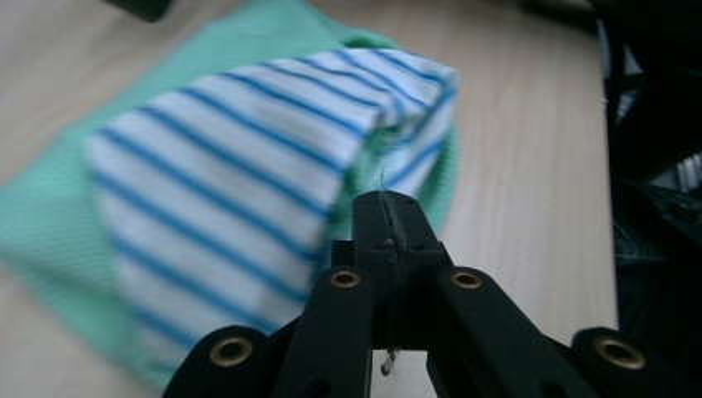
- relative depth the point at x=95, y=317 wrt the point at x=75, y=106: -0.03 metres
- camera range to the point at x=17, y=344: 0.11 metres
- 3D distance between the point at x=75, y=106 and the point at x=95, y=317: 0.09 metres
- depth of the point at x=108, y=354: 0.12 metres
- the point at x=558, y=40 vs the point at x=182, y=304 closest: the point at x=182, y=304
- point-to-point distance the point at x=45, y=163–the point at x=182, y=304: 0.08 metres
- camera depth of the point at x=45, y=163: 0.14 metres
